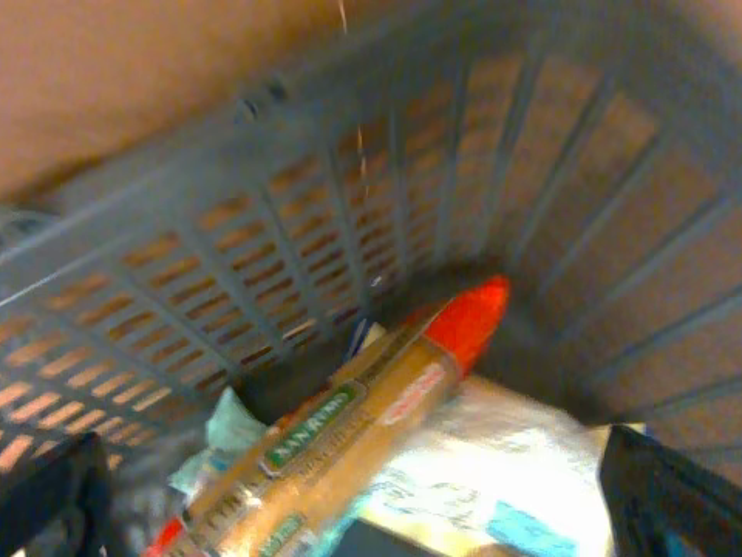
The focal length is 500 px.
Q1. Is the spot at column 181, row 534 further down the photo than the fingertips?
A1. yes

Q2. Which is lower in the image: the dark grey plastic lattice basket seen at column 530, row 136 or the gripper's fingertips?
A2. the gripper's fingertips

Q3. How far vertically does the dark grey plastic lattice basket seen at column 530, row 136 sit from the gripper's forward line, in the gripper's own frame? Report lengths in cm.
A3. 2.1 cm up

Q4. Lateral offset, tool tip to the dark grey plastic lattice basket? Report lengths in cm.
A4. 9.6 cm to the right

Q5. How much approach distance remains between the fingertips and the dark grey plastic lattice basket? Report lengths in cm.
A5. about 21.5 cm

